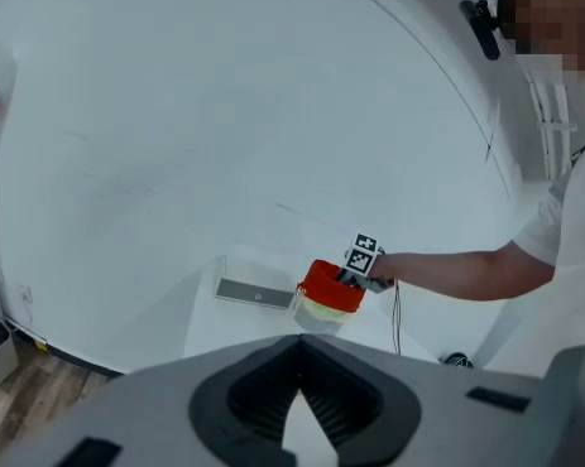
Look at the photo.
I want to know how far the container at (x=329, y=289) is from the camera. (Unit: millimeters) around 472 mm
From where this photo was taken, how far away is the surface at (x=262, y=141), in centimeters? around 57.0 cm
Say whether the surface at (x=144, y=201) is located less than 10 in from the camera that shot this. no
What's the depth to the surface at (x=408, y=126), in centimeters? around 70.8 cm
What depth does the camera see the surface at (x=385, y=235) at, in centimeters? around 80.8 cm
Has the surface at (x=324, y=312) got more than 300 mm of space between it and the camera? yes
